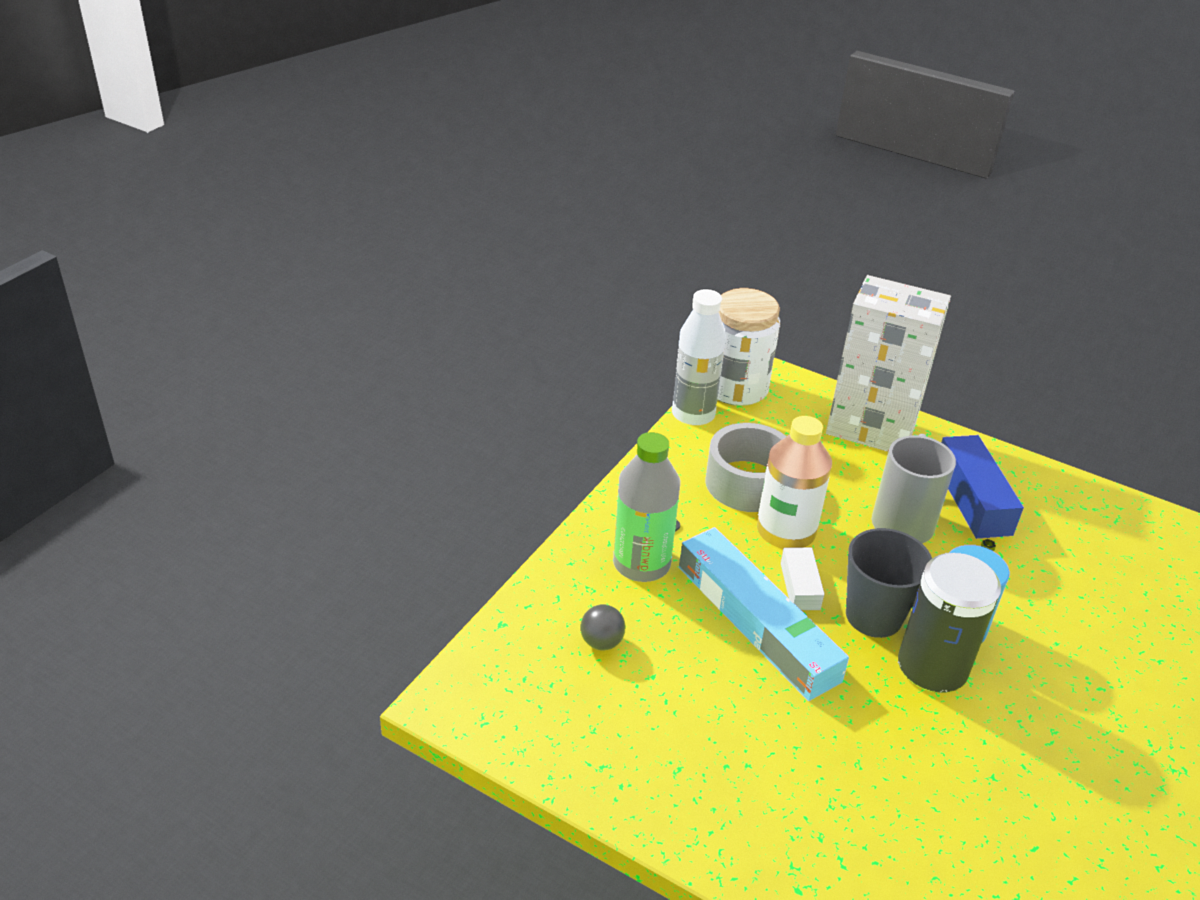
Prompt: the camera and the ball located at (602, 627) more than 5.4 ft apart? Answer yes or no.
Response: No

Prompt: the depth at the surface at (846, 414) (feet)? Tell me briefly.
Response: Somewhere near 4.4 ft.

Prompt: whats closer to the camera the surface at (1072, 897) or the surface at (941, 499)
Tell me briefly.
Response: The closer one is the surface at (1072, 897).

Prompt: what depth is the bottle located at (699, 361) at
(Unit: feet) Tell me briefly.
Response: That's 4.4 ft.

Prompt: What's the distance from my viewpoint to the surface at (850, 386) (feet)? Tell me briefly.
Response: Its depth is about 4.4 ft.

